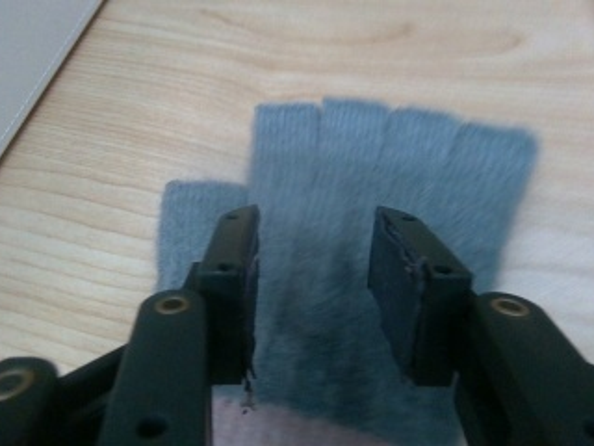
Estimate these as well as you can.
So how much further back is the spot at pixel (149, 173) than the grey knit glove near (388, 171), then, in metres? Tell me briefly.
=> I'd say 0.030 metres.
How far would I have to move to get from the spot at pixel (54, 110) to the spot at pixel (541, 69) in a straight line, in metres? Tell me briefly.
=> Best guess: 0.200 metres.
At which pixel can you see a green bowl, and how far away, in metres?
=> I can't spot any green bowl.
